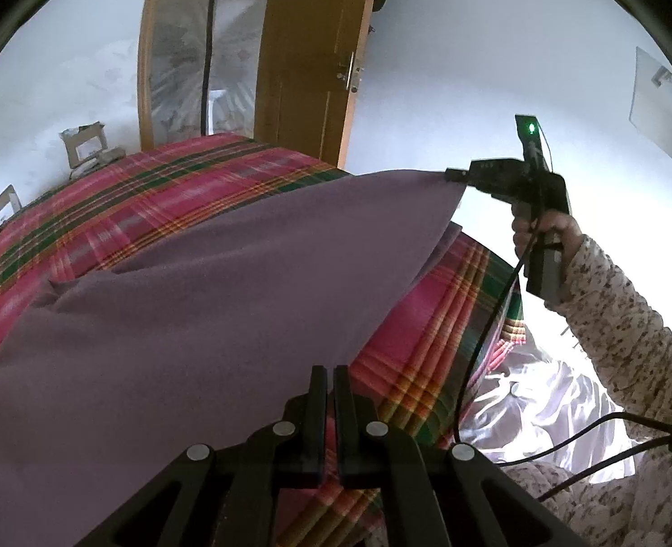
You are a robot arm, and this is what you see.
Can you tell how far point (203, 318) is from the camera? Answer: about 16.5cm
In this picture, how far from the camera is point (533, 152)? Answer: about 22.9cm
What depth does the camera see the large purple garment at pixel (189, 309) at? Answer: about 16.8cm
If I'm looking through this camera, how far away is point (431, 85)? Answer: about 99.1cm
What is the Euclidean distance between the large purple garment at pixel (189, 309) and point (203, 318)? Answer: about 1.3cm
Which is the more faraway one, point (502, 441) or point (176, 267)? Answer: point (502, 441)
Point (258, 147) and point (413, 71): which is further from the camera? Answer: point (413, 71)
